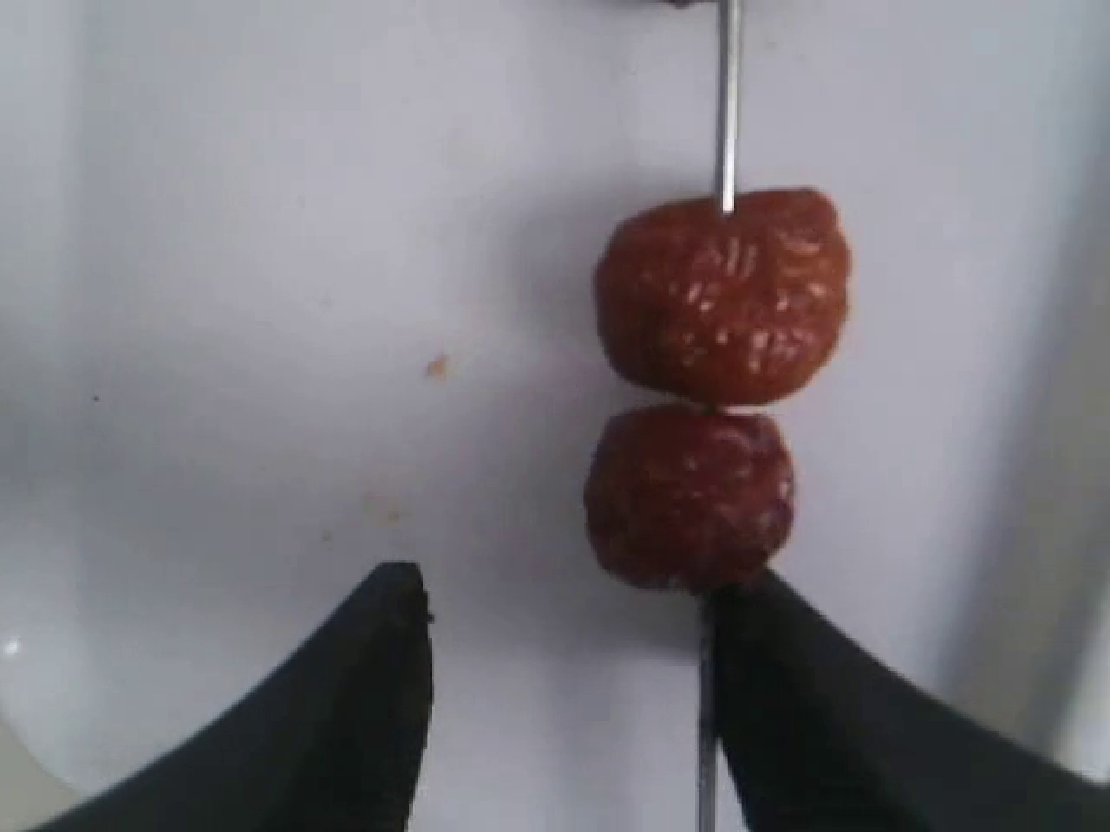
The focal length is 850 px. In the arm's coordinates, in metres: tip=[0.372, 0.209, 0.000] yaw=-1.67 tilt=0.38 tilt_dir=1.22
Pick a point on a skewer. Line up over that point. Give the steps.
Skewer: at (731, 25)
Spot straight below the gripper: (588, 585)
Offset right in the image ≈ 0.015 m
Offset up in the image ≈ 0.080 m
Image right, in the arm's axes = (cos(yaw), sin(yaw)) = (cos(-1.67), sin(-1.67)) = (-0.099, -0.995)
Image up, in the arm's axes = (-sin(yaw), cos(yaw)) = (0.995, -0.099)
Move = offset right × image right + offset up × image up = 0.015 × (-0.099, -0.995) + 0.080 × (0.995, -0.099) = (0.078, -0.023) m
Goal = tip + move = (0.372, 0.209) + (0.078, -0.023) = (0.450, 0.186) m
Length of the move = √(0.078² + (-0.023)²) = 0.081 m
Lined up already (within 0.02 m)? 0.081 ≥ 0.02, so no
